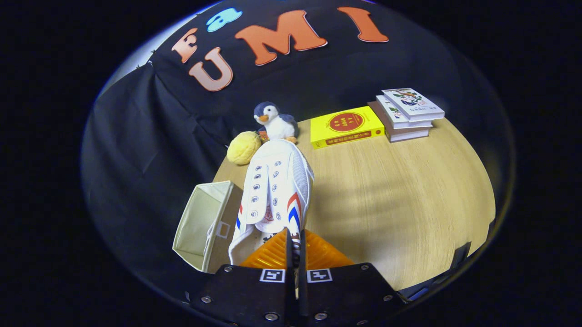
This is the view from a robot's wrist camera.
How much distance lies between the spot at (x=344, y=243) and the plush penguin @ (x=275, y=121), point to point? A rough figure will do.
From the spot at (x=344, y=243) to the plush penguin @ (x=275, y=121) it is 51 centimeters.
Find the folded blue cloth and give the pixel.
I can't tell, because I don't see any folded blue cloth.
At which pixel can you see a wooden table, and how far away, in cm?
(x=400, y=200), 28 centimeters
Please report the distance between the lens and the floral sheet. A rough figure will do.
The camera can't see the floral sheet from here.
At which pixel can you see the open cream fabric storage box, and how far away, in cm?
(x=200, y=222), 37 centimeters
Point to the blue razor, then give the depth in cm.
There isn't a blue razor in this view.
